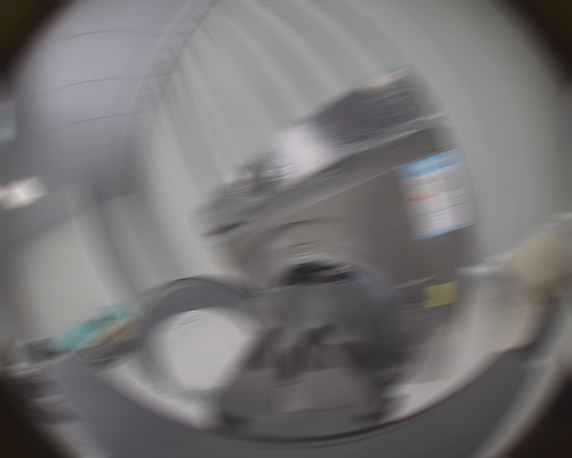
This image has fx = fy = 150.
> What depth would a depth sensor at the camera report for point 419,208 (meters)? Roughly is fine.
0.17
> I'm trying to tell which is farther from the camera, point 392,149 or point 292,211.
point 292,211
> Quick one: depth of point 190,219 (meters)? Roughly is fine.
1.46
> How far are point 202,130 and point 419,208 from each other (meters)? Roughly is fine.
1.36
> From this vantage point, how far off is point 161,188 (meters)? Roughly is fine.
1.63
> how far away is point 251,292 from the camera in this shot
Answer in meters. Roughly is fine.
0.43
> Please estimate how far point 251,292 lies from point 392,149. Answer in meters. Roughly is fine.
0.46
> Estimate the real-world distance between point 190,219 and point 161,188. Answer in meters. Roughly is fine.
0.74
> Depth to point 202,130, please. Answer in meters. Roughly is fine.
0.98
